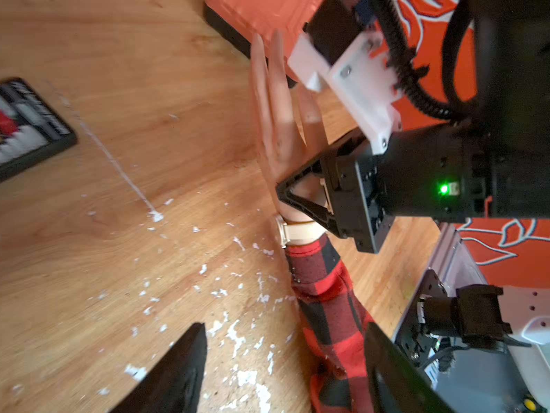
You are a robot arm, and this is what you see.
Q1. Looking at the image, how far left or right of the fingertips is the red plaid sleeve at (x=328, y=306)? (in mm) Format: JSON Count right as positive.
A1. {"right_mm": 50}

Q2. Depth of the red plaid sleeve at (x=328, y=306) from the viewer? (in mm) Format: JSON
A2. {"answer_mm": 259}

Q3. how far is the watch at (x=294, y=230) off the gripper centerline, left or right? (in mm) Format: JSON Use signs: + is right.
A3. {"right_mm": 12}

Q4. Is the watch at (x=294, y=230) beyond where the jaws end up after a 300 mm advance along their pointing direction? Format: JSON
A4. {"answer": false}

